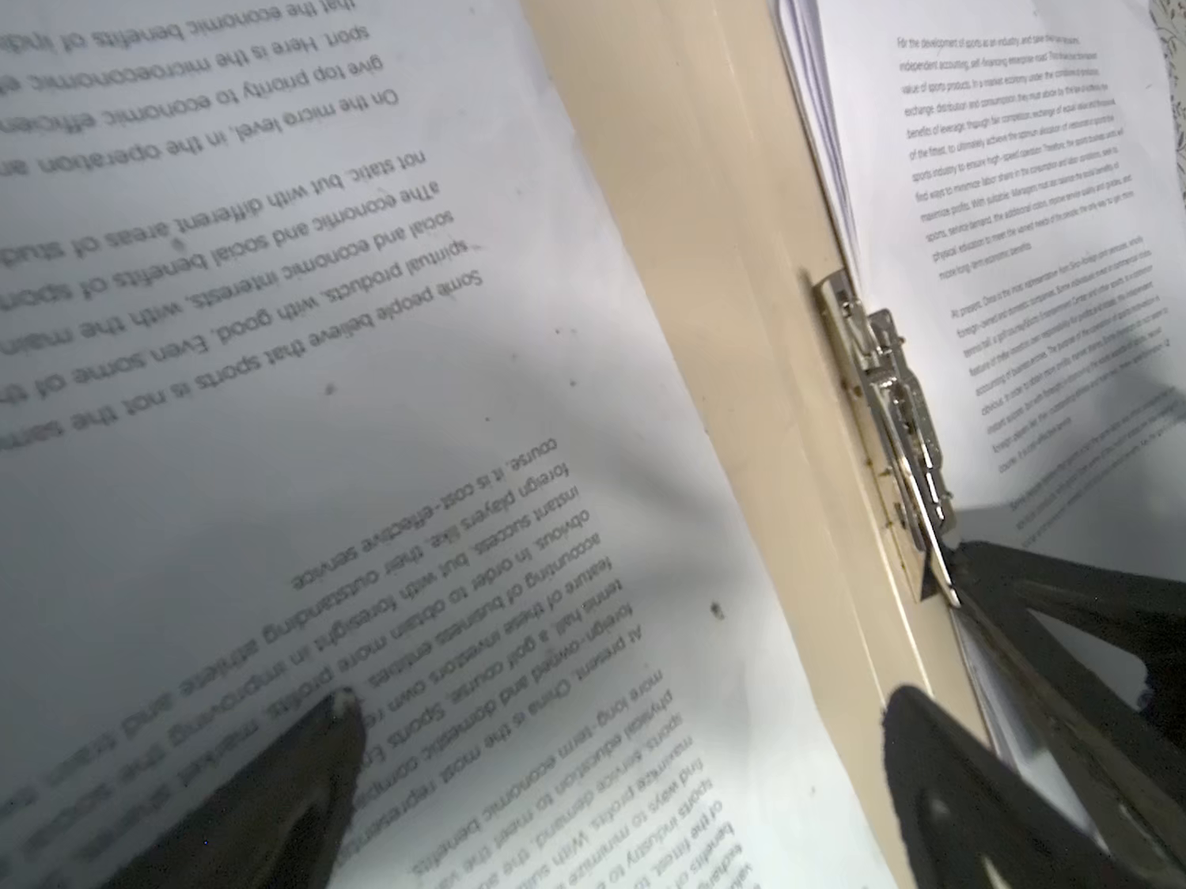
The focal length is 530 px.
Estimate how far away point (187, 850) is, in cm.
6.1
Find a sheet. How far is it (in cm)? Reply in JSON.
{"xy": [280, 425], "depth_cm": 9.7}
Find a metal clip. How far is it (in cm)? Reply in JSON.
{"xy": [865, 340], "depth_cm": 16.0}
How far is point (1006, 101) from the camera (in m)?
0.211
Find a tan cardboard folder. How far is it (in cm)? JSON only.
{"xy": [659, 50], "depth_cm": 14.3}
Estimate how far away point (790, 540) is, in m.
0.141
